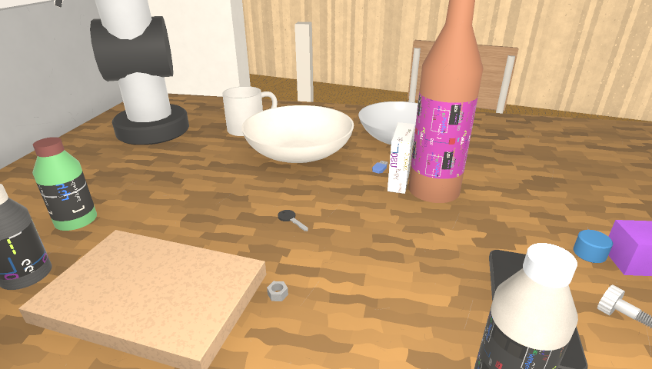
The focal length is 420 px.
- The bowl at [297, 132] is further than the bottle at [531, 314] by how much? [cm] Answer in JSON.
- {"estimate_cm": 51.8}
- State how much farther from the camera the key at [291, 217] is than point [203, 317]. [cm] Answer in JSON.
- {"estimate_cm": 17.2}
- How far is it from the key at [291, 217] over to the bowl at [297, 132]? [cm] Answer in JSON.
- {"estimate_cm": 27.4}
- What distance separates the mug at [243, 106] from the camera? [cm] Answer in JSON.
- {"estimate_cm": 77.7}
